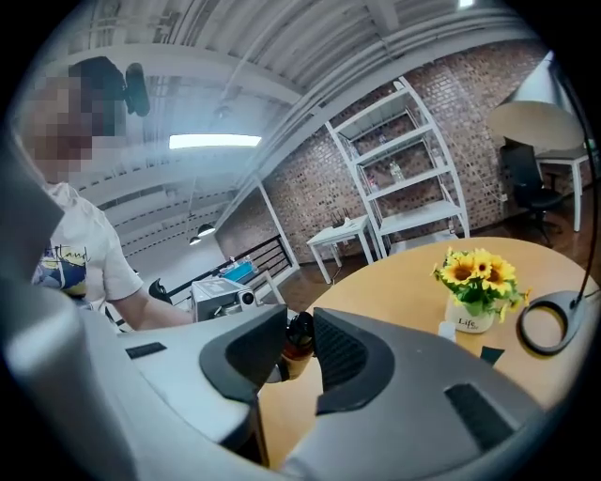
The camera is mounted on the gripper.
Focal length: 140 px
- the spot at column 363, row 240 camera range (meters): 1.6
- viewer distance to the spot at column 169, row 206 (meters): 3.1
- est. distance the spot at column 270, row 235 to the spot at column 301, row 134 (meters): 2.7
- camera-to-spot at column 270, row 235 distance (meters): 4.0
